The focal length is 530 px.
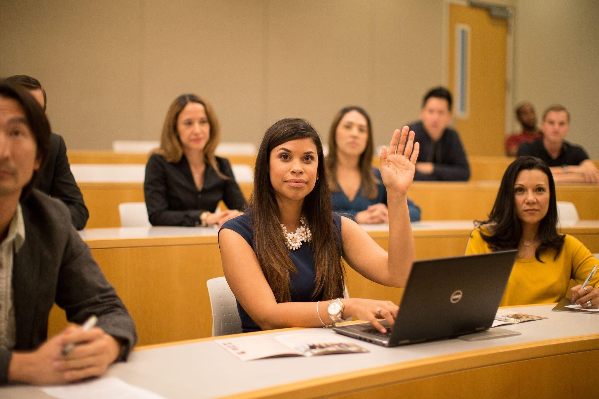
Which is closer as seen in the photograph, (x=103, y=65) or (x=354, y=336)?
(x=354, y=336)

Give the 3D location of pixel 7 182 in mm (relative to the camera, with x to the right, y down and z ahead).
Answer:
(-570, -34, 1029)

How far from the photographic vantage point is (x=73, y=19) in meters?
5.47

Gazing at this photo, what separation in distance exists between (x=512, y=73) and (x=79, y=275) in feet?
25.0

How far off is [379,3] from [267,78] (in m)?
1.87

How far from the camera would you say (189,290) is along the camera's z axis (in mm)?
2393

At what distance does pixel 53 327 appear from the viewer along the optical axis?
2.09 meters

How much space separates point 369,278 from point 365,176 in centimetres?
155

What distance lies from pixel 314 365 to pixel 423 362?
25cm

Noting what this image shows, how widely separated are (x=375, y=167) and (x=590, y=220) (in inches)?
63.0

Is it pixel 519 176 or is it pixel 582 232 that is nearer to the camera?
pixel 519 176

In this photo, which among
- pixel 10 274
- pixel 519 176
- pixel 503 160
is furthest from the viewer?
pixel 503 160

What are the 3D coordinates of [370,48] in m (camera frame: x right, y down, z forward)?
(0.92, -1.97, 6.86)

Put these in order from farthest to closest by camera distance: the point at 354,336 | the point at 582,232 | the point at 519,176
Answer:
the point at 582,232 → the point at 519,176 → the point at 354,336

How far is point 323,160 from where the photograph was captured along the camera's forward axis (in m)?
1.77

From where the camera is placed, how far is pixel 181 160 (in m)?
3.07

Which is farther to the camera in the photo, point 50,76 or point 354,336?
point 50,76

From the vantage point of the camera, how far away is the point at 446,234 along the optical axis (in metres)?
2.80

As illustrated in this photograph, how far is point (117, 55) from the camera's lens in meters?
5.68

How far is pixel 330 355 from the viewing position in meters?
1.21

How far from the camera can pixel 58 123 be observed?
557cm

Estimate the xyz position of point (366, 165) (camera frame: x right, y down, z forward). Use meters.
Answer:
(0.41, -0.21, 3.26)

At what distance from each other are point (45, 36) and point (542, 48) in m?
6.59
